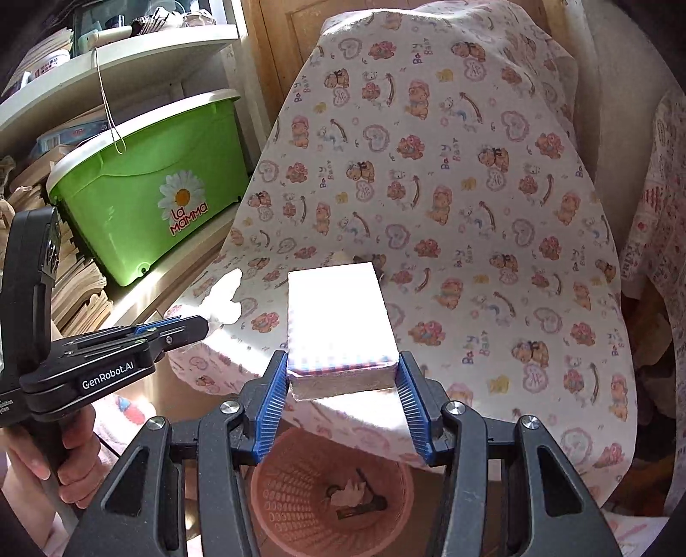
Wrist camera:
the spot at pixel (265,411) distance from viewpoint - 3 in.
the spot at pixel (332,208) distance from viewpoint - 14 in.
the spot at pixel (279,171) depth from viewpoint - 14 in.
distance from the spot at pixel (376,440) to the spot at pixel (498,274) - 9 in.
